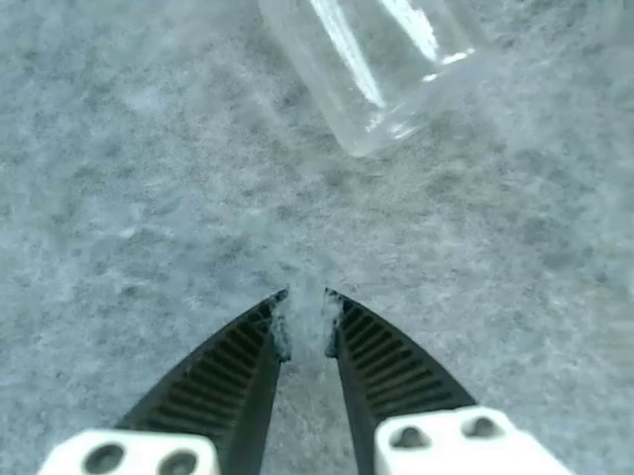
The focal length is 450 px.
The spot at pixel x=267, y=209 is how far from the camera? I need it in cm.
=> 14.1 centimetres
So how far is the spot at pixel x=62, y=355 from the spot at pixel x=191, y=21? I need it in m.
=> 0.116 metres
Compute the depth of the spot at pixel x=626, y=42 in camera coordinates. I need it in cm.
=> 13.3 centimetres
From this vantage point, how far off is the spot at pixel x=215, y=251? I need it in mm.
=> 142 millimetres
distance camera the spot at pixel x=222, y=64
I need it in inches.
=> 5.7 inches
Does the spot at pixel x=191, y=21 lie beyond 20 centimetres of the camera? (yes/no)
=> no
